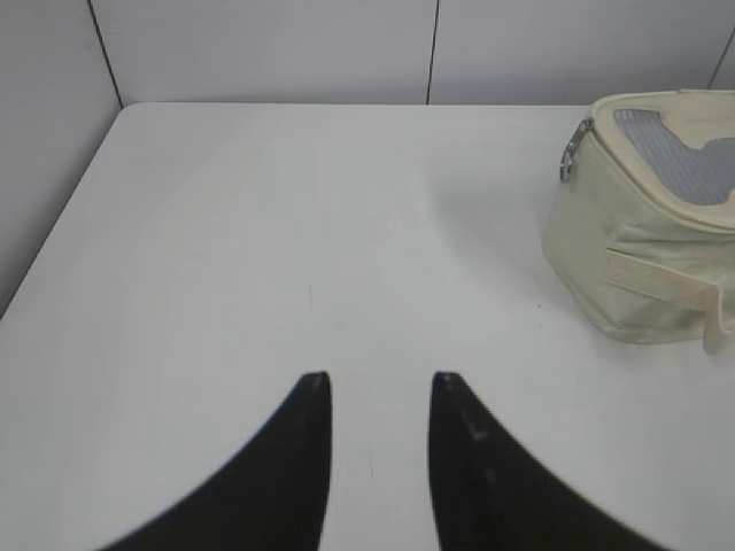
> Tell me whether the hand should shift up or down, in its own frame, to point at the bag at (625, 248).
down
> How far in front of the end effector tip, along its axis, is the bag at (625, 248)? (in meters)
0.283 meters
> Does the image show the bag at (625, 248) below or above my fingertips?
above
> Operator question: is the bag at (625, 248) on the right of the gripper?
yes
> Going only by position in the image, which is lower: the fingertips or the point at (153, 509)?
the point at (153, 509)
